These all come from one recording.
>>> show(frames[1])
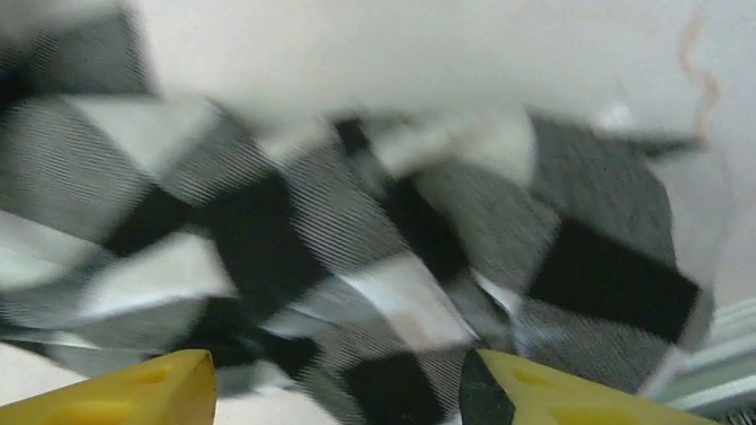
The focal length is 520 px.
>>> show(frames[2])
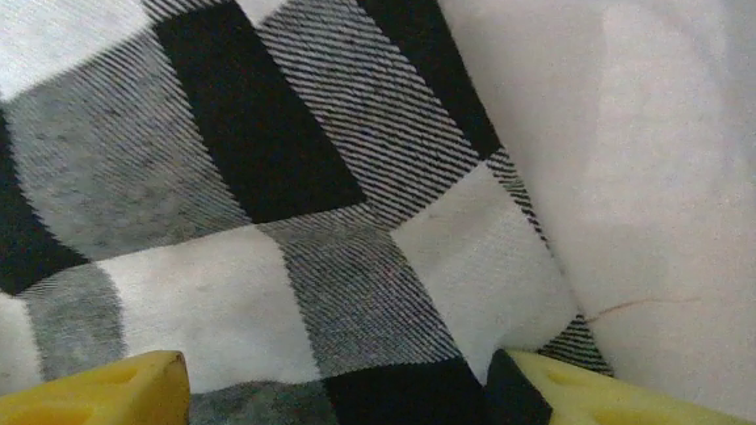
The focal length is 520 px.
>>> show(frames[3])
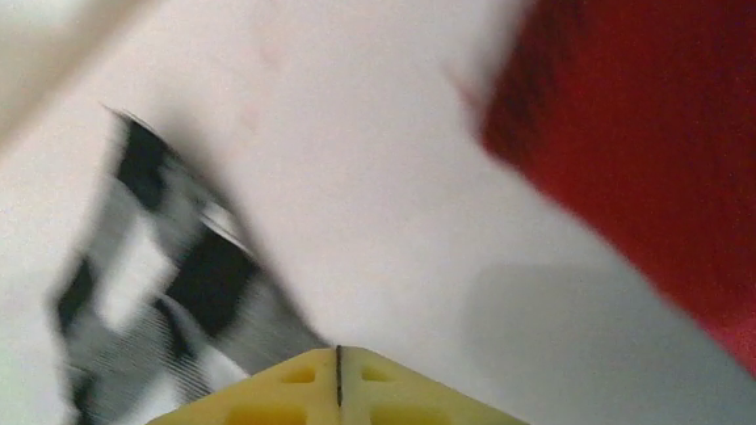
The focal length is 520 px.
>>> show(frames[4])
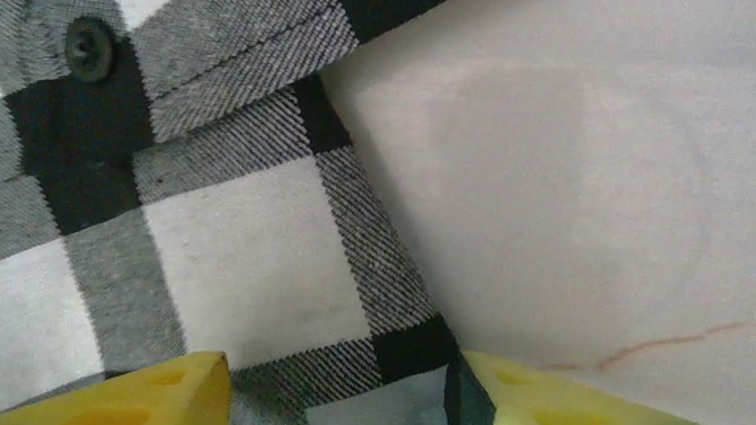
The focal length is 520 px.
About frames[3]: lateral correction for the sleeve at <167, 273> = left
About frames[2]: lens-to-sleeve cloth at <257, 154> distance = 9.4 cm
